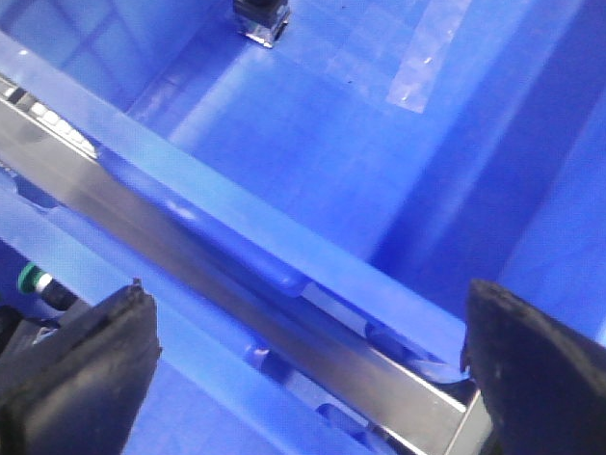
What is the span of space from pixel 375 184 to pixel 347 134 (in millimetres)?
46

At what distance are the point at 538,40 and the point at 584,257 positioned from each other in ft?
0.768

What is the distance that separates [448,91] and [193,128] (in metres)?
0.198

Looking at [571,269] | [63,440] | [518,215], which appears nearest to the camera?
[63,440]

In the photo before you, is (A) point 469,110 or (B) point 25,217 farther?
(A) point 469,110

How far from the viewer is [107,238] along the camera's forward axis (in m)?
0.194

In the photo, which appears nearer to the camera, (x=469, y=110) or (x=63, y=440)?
(x=63, y=440)

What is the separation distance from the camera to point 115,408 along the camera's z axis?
98mm

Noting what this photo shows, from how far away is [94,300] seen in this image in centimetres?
17.1

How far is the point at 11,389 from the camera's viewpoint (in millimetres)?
70

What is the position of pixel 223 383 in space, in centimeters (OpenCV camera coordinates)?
(-2.6, 5.1, 16.0)

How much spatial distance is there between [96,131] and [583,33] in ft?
1.202

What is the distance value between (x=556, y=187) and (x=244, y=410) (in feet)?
0.892

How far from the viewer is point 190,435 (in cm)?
30.1

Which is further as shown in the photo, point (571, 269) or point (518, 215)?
point (518, 215)

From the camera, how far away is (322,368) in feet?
0.961

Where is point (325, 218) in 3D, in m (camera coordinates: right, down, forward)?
(0.016, -0.007, 0.338)

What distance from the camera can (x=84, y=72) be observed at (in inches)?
11.95

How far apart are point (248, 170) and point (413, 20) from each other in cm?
18.3

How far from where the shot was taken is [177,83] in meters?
0.369

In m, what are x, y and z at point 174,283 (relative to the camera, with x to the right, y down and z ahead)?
(-0.051, 0.022, 0.191)

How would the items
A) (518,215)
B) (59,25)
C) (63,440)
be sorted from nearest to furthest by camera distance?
(63,440) → (59,25) → (518,215)

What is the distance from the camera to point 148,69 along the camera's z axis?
0.355m
